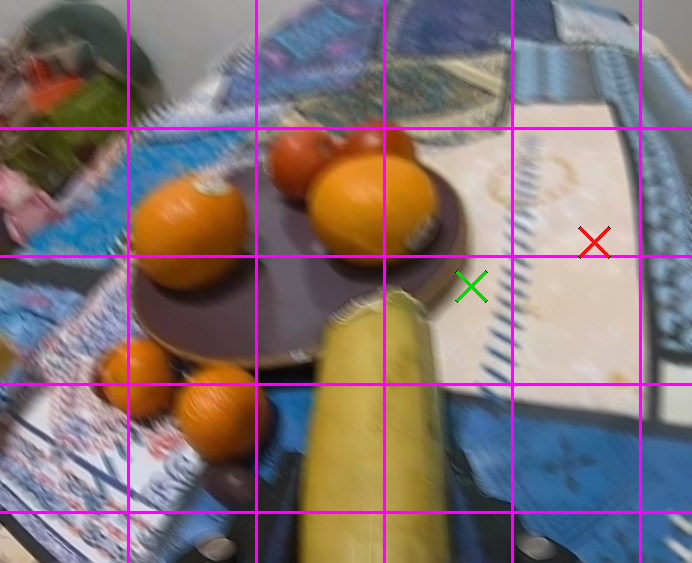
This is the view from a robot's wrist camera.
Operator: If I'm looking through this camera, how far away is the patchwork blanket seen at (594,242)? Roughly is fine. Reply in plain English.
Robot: Close to 0.19 m.
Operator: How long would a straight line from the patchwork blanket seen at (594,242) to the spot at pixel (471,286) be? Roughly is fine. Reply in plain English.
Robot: Estimated: 0.07 m.
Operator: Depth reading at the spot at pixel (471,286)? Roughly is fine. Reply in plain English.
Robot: 0.20 m.
